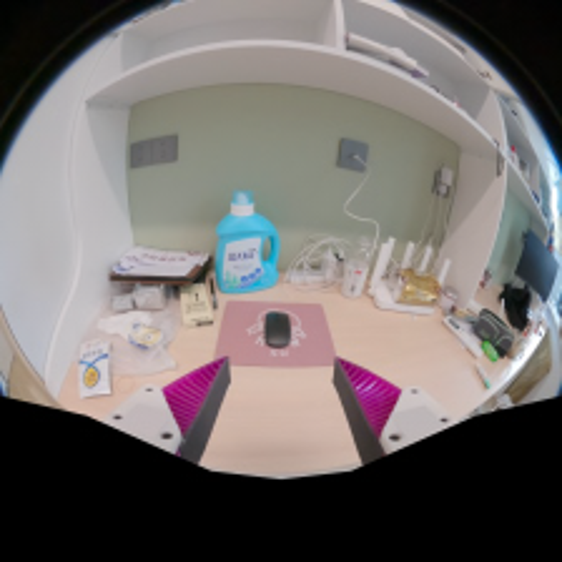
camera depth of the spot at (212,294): 60 cm.
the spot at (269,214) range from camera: 63 cm.
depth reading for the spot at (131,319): 45 cm.
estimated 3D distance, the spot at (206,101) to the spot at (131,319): 62 cm.
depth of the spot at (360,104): 45 cm.
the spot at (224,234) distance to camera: 52 cm.
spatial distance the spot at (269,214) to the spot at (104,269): 53 cm.
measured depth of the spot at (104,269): 48 cm.
